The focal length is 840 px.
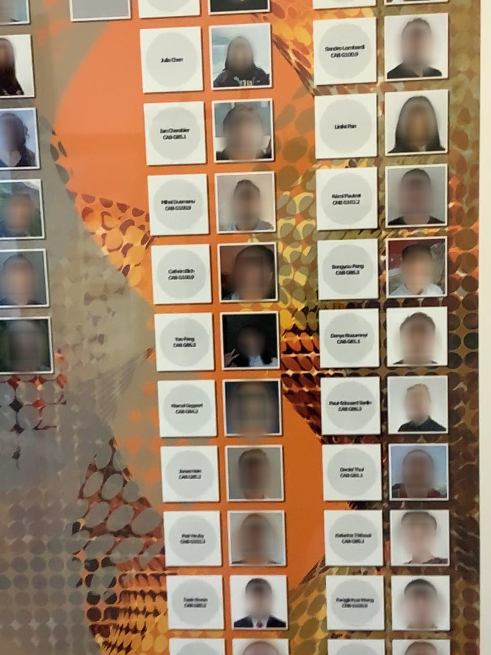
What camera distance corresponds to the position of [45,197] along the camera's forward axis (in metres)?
1.08

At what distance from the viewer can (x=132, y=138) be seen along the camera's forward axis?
1.05 m

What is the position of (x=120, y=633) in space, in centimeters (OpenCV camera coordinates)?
(-17, 41, 116)

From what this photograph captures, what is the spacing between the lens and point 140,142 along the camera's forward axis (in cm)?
105

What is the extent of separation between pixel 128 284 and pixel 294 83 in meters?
0.33

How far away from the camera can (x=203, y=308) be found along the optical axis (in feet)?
3.55

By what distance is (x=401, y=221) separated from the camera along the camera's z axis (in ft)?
3.43

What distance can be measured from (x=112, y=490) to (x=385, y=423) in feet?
1.21

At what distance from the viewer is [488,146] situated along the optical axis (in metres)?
1.02

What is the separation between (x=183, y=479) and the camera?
112 cm

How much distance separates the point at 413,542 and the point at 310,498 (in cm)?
15

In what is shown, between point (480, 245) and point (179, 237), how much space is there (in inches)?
14.8

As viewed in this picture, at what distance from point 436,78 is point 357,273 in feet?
0.83

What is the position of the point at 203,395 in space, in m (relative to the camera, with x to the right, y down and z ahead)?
(-0.05, 0.09, 1.10)

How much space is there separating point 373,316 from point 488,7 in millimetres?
394

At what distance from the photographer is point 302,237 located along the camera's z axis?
1.06 meters

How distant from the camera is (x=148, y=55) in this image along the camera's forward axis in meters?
1.04

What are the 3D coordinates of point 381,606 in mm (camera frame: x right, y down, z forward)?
(179, 366, 1122)
